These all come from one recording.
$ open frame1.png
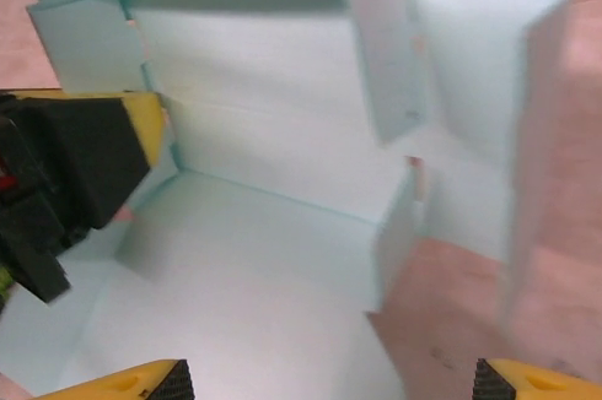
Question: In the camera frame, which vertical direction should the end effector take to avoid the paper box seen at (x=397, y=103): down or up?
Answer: down

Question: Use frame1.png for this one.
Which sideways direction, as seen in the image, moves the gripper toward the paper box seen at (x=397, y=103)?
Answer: right

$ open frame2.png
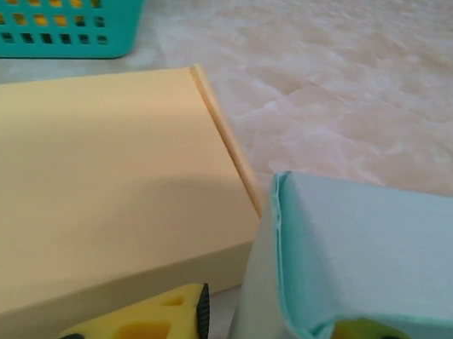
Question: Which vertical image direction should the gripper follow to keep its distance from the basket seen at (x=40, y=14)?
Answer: down

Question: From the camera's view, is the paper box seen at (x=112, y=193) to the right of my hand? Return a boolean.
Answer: False

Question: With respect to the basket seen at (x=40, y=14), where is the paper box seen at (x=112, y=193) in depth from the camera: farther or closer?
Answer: closer

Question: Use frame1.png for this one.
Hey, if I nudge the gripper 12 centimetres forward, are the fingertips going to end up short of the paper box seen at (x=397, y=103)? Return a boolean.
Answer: False

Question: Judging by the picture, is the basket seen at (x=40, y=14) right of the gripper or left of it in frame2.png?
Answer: left

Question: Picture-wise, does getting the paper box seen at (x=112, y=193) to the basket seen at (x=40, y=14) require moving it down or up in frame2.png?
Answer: up

